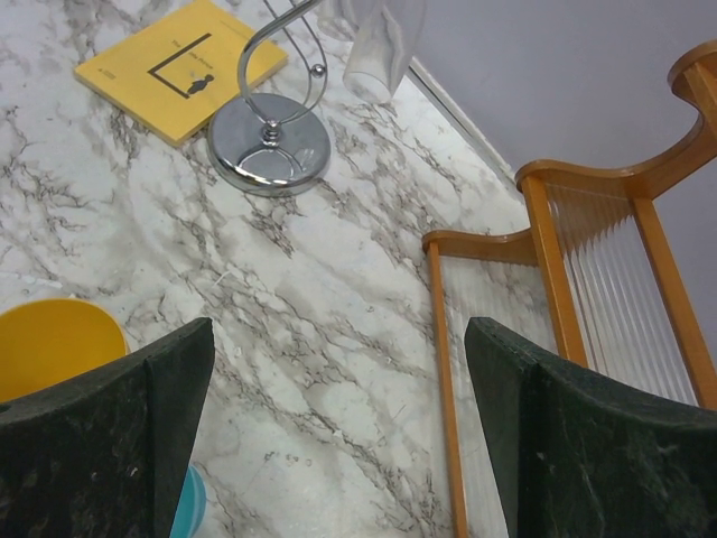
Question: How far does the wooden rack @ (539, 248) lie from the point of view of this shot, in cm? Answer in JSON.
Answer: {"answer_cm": 37.5}

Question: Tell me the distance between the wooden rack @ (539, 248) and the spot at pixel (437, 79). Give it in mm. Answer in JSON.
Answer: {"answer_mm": 417}

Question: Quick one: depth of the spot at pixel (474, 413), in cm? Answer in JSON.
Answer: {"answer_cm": 45.9}

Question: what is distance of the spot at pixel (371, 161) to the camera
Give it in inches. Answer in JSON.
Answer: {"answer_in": 22.6}

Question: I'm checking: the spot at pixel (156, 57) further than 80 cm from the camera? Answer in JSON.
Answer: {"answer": false}

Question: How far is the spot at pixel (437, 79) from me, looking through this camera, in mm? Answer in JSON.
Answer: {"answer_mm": 683}

